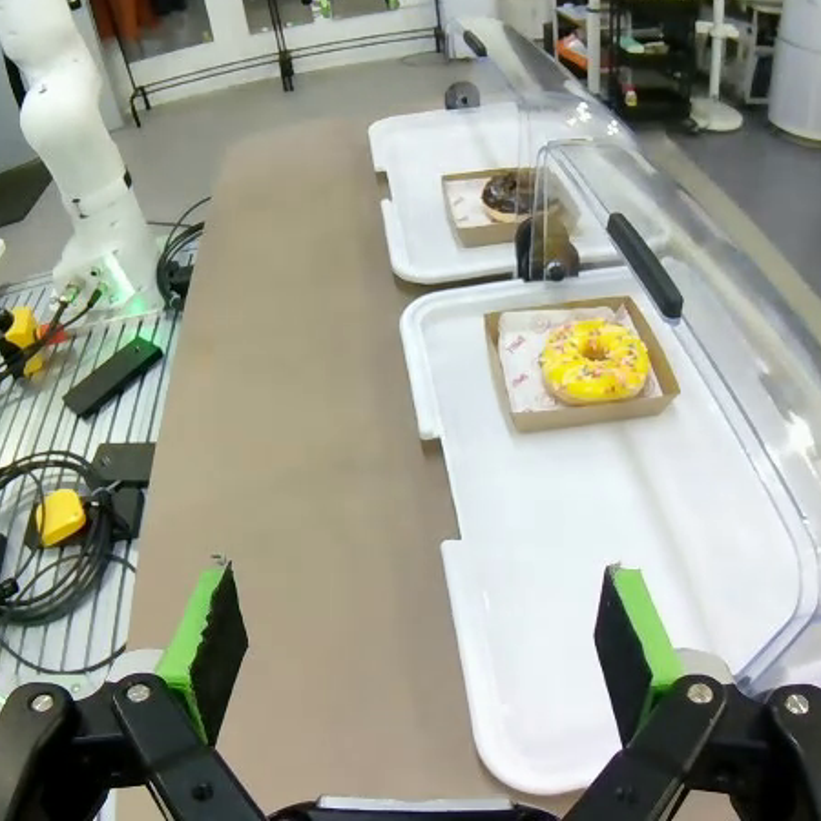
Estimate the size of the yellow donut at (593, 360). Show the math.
Physical size ~ 9.2 cm
Opposite edges: (540, 363), (648, 363)
Size in pixels = 648 - 540 = 108 px
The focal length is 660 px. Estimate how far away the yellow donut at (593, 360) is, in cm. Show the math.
Distance = focal length * physical size / size in pixels = 660 * 9.2 / 108 = 56.2 cm
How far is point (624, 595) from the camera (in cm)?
11.7
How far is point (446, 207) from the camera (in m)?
0.796
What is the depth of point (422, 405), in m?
0.533
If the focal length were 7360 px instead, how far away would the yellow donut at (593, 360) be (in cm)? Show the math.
Distance = focal length * physical size / size in pixels = 7360 * 9.2 / 108 = 627.0 cm
